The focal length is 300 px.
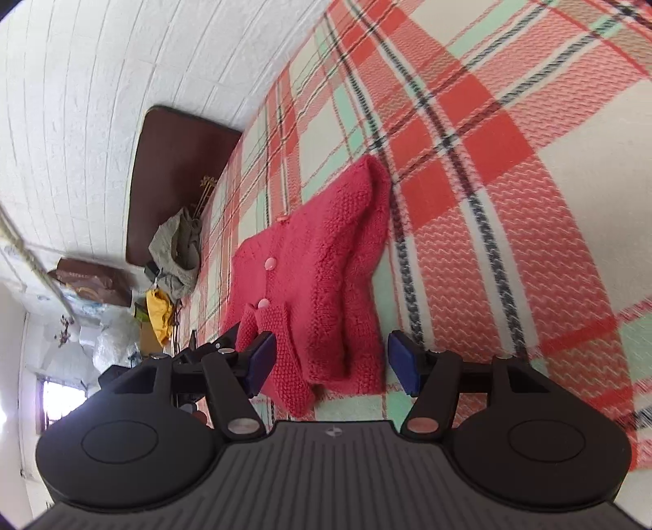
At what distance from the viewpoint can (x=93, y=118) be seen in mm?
508

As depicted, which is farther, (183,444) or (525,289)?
(525,289)

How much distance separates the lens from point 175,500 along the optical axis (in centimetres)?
3.4

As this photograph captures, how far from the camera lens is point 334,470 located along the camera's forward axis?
0.145 feet

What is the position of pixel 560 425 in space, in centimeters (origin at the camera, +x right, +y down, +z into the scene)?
(4.9, 3.6, 4.6)

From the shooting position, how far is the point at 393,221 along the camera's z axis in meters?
0.184

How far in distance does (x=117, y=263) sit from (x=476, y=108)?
1447mm

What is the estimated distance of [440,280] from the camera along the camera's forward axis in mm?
145

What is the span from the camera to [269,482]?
40 mm

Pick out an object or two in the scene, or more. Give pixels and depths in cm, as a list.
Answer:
- cardigan (318,277): 17.9 cm
- grey-green garment (177,249): 73.9 cm
- dark headboard (175,163): 69.1 cm

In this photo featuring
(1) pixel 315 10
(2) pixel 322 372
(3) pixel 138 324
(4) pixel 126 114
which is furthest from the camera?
(3) pixel 138 324

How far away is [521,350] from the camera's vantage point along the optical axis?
102 millimetres

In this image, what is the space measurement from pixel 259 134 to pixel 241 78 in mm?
166

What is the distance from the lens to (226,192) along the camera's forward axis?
24.20 inches

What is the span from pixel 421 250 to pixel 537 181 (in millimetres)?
72

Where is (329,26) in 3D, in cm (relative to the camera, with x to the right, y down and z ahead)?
(-0.9, -33.9, 34.1)

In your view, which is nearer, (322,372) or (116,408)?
(116,408)

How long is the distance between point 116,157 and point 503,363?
91.1 centimetres
